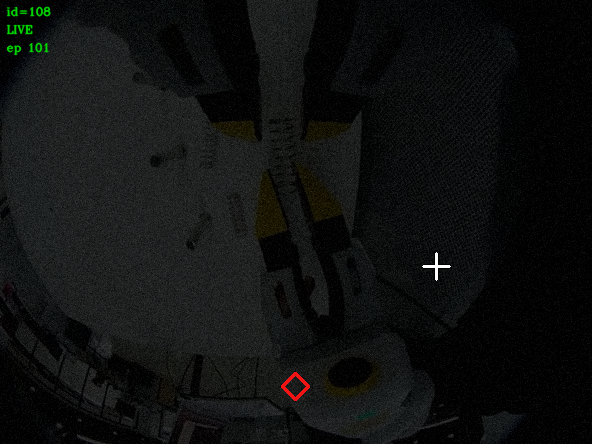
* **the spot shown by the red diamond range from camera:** 7.4cm
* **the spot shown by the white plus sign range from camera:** 17.1cm
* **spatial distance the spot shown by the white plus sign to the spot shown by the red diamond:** 19.2cm
